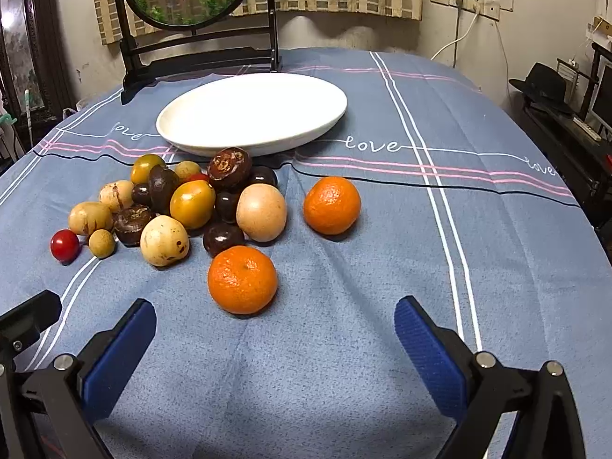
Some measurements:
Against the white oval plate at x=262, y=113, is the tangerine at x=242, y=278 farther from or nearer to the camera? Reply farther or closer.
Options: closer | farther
closer
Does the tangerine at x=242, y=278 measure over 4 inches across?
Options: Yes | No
No
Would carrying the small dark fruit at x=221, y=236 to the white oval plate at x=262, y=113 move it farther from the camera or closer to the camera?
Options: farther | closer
farther
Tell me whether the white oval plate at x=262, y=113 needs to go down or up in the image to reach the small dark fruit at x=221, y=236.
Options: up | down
down
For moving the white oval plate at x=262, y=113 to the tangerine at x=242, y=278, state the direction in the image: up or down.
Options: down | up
down
